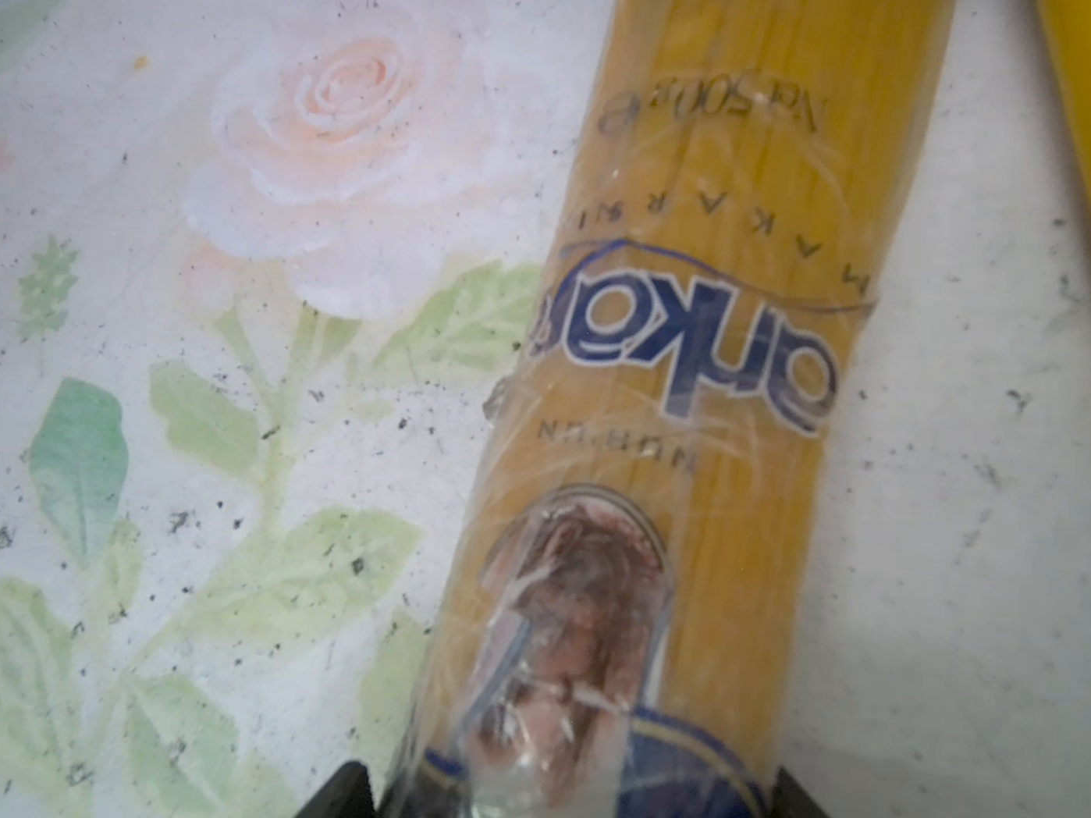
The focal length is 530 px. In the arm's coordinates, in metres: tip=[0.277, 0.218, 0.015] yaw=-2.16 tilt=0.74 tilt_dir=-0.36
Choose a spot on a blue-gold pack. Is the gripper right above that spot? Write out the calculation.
Blue-gold pack: at (698, 318)
Going straight down, the gripper lands at: (550, 790)
Offset right in the image ≈ 0.029 m
Offset up in the image ≈ 0.069 m
Image right, in the arm's axes = (cos(yaw), sin(yaw)) = (cos(-2.16), sin(-2.16)) = (-0.556, -0.831)
Image up, in the arm's axes = (-sin(yaw), cos(yaw)) = (0.831, -0.556)
Move = offset right · image right + offset up · image up = 0.029 · (-0.556, -0.831) + 0.069 · (0.831, -0.556) = (0.041, -0.062) m
Target = tip + move = (0.277, 0.218) + (0.041, -0.062) = (0.318, 0.156) m
Length of the move = √(0.041² + (-0.062)²) = 0.074 m
Lined up (within 0.02 m)? 0.074 ≥ 0.02, so no
